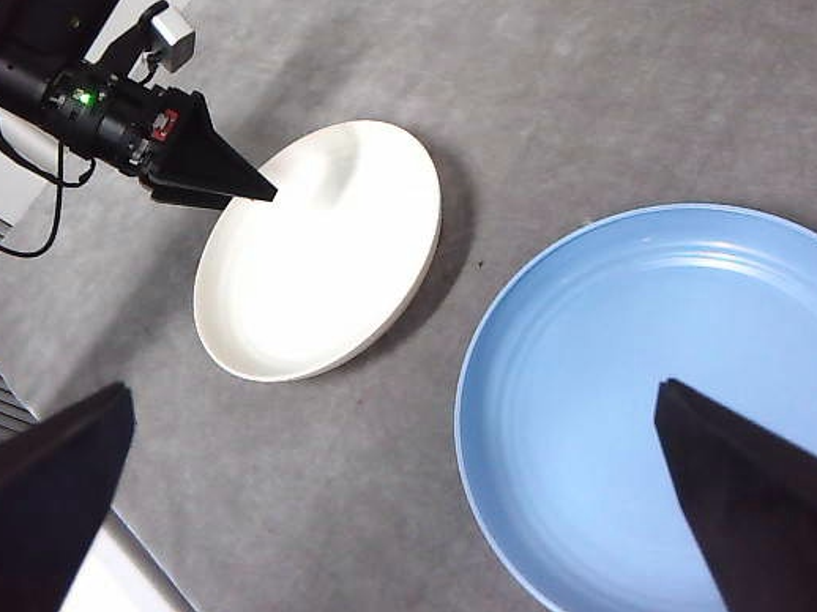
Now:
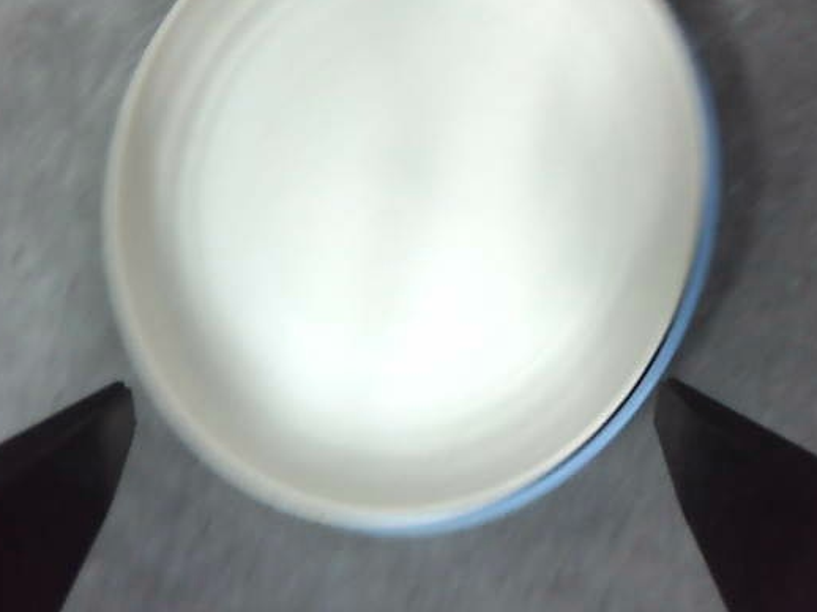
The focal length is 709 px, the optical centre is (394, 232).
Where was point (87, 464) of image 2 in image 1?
on the gripper
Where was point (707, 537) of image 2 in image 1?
on the gripper
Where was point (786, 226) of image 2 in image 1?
out of view
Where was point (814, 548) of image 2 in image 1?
on the gripper
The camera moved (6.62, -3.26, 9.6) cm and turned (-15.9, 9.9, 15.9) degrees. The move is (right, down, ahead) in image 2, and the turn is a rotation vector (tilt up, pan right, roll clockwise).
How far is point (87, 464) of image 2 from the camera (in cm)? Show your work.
Match in image 1: it moves with the camera, so can't triangulate
Depth by eye ≈ 10.7 cm
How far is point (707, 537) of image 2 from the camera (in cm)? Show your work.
Match in image 1: it moves with the camera, so can't triangulate
Depth by eye ≈ 10.5 cm
